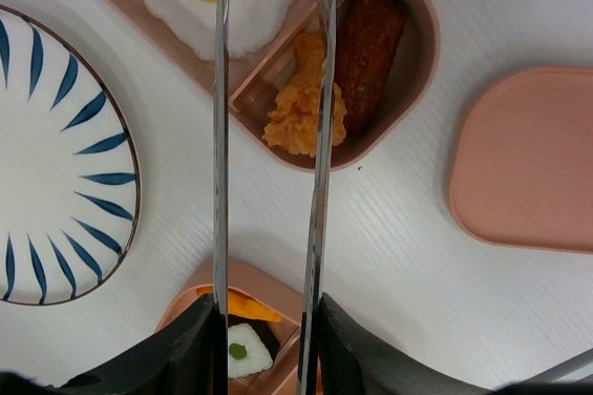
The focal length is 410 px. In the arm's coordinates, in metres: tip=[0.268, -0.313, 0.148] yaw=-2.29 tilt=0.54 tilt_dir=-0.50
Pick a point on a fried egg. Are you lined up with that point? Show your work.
Fried egg: pixel (255, 18)
Spot straight below the gripper: (293, 212)
Error right in the image ~ -0.021 m
Error up in the image ~ 0.114 m
Image right, in the arm's axes = (cos(yaw), sin(yaw)) = (cos(-2.29), sin(-2.29)) = (-0.659, -0.752)
Image up, in the arm's axes = (-sin(yaw), cos(yaw)) = (0.752, -0.659)
Move = error right * image right + error up * image up = -0.021 * (-0.659, -0.752) + 0.114 * (0.752, -0.659) = (0.100, -0.059) m
New position = tip + move = (0.268, -0.313) + (0.100, -0.059) = (0.368, -0.372) m
Distance to move = sqrt(0.100**2 + (-0.059)**2) = 0.116 m
Lined up (within 0.02 m)? 0.116 >= 0.02, so no
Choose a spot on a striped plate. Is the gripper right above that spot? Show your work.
Striped plate: pixel (39, 226)
Spot straight below the gripper: (293, 212)
Error right in the image ~ -0.185 m
Error up in the image ~ -0.013 m
Image right, in the arm's axes = (cos(yaw), sin(yaw)) = (cos(-2.29), sin(-2.29)) = (-0.659, -0.752)
Image up, in the arm's axes = (-sin(yaw), cos(yaw)) = (0.752, -0.659)
Move = error right * image right + error up * image up = -0.185 * (-0.659, -0.752) + (-0.013) * (0.752, -0.659) = (0.112, 0.148) m
New position = tip + move = (0.268, -0.313) + (0.112, 0.148) = (0.380, -0.165) m
Distance to move = sqrt(0.112**2 + 0.148**2) = 0.186 m
Lined up (within 0.02 m)? 0.186 >= 0.02, so no
